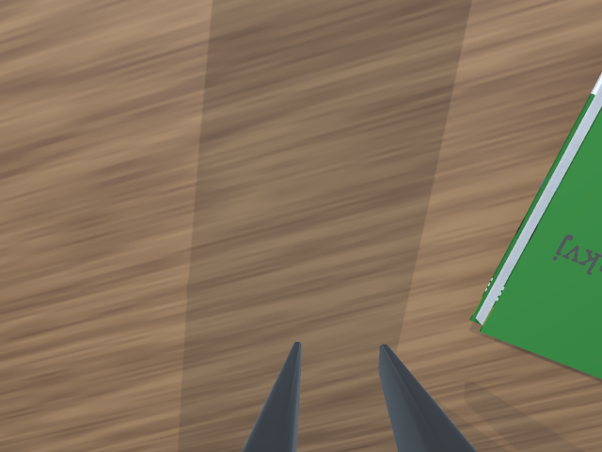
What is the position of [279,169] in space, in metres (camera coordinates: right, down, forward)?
(-0.009, -0.023, 0.167)

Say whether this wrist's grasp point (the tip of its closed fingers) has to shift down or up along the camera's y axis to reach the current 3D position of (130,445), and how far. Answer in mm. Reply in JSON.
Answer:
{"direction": "down", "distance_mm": 63}

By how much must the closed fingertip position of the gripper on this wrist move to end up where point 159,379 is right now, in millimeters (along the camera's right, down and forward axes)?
(-79, 27, 53)

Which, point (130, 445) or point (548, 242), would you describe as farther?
point (130, 445)

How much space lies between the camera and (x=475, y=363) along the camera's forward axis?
0.607ft

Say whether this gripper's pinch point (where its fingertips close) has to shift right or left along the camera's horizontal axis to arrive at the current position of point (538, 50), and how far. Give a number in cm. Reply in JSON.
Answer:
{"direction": "right", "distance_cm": 7.8}

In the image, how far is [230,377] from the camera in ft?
0.62

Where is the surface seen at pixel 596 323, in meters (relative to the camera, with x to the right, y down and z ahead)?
(0.122, 0.040, 0.167)

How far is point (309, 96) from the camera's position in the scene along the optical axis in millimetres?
161

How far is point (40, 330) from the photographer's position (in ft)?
0.61

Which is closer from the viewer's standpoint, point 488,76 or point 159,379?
point 488,76

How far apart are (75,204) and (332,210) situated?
10.8cm

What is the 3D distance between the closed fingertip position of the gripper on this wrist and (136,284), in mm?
97

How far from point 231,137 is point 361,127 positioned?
52 millimetres

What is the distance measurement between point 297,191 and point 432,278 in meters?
0.07

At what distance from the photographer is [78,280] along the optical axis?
0.589ft

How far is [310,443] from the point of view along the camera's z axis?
196 millimetres

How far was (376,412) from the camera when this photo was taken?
0.629 ft

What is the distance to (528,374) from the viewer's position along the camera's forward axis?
0.19m

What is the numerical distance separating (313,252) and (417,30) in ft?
0.32

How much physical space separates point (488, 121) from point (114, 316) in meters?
0.18

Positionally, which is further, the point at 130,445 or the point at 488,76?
the point at 130,445

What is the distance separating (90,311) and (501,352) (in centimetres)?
18.6

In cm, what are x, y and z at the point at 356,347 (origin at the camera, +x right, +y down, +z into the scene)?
(2.5, 5.5, 18.5)

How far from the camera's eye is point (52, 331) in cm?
18.5
